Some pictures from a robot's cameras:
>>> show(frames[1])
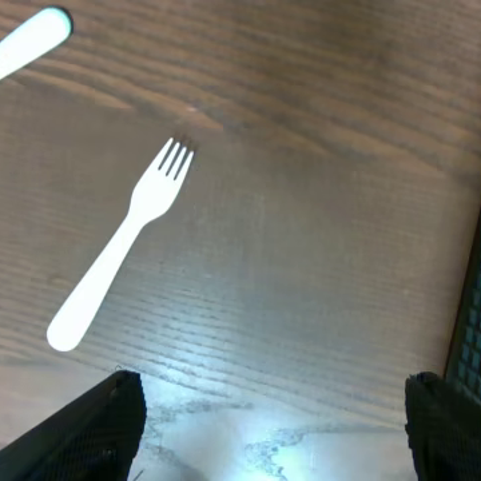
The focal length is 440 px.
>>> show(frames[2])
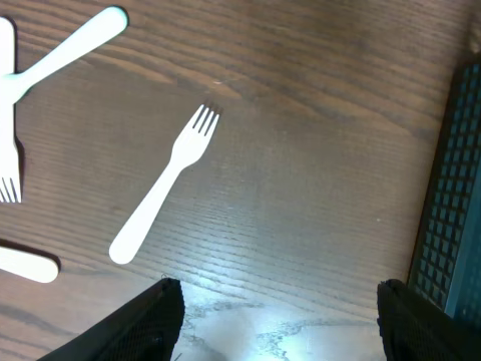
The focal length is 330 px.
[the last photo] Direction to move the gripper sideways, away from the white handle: right.
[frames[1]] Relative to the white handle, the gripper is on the right.
